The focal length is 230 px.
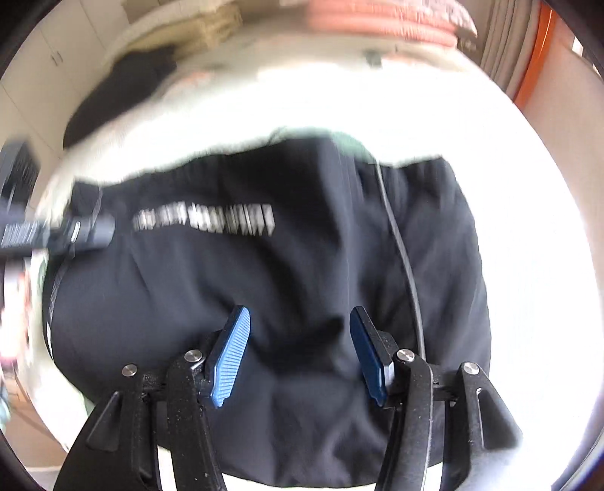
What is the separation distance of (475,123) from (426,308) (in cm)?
55.9

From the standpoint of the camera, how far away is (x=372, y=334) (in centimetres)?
9.3

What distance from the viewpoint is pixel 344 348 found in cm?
12.1

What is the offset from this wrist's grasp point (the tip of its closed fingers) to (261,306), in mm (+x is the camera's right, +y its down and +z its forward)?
(-26, -2, 8)

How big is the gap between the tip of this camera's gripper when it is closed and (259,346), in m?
0.034

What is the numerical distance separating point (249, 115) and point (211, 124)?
3.04 inches

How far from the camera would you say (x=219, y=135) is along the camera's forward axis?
36.7 cm

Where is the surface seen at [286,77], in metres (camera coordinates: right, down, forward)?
(-0.036, -0.414, 0.444)

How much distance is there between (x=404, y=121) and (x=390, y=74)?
0.728ft

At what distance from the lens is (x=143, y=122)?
45.1 cm

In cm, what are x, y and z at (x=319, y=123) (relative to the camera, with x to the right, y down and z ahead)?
(3.2, -22.5, 36.8)

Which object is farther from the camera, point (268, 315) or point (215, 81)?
point (215, 81)

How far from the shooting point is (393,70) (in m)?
0.466

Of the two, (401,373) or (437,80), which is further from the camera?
(437,80)

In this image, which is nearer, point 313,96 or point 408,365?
point 408,365

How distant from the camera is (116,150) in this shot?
16.53 inches

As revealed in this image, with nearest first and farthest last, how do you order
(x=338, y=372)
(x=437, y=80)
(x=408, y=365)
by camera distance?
(x=408, y=365)
(x=338, y=372)
(x=437, y=80)

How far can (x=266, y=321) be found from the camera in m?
0.134

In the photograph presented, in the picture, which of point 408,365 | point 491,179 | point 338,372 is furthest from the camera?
point 491,179

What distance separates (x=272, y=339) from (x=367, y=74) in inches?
24.93

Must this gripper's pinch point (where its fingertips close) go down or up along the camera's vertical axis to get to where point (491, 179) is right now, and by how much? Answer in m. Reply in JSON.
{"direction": "up", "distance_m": 0.177}

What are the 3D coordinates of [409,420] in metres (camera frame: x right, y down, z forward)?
(0.029, 0.046, 0.045)

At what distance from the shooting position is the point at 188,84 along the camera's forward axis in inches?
19.87

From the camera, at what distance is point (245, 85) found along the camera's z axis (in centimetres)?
44.5

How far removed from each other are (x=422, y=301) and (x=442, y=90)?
2.109 ft

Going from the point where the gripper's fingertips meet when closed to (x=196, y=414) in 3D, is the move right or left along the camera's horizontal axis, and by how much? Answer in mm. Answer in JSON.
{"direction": "left", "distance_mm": 30}

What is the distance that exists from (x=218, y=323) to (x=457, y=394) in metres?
0.130
